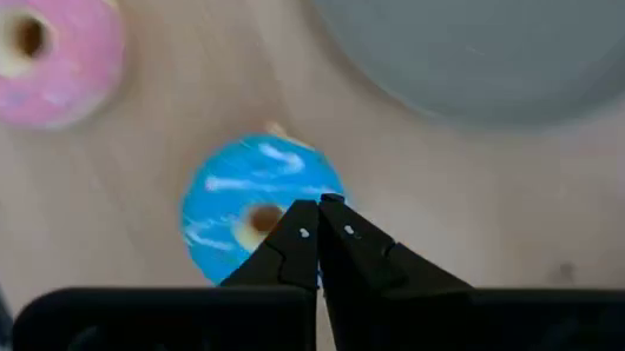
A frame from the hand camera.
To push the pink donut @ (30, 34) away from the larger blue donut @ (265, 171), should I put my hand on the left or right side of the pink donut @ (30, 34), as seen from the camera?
Right
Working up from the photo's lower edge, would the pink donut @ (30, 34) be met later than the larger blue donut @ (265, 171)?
Yes
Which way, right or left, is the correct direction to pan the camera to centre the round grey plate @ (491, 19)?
Right
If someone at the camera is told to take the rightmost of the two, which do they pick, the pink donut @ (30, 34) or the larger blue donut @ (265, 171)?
The larger blue donut
